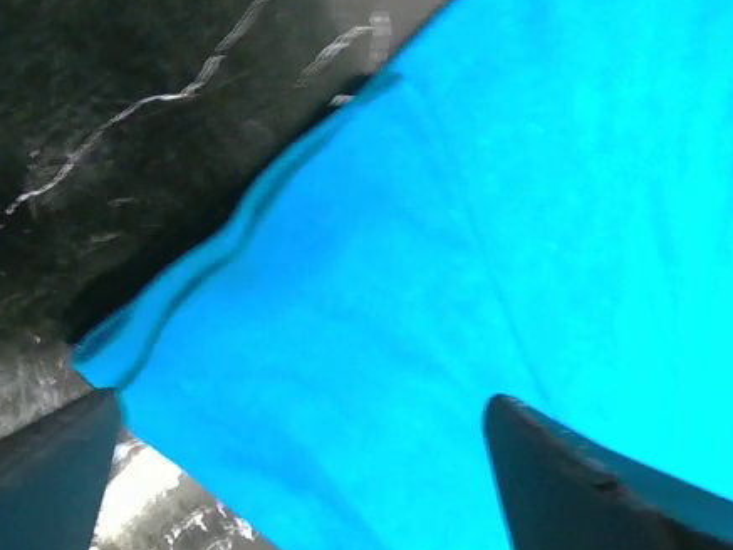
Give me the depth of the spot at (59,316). 170 mm
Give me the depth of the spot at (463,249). 241 mm
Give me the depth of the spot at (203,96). 177 mm
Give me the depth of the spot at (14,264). 160 mm
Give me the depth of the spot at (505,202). 248 mm
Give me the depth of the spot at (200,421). 196 mm
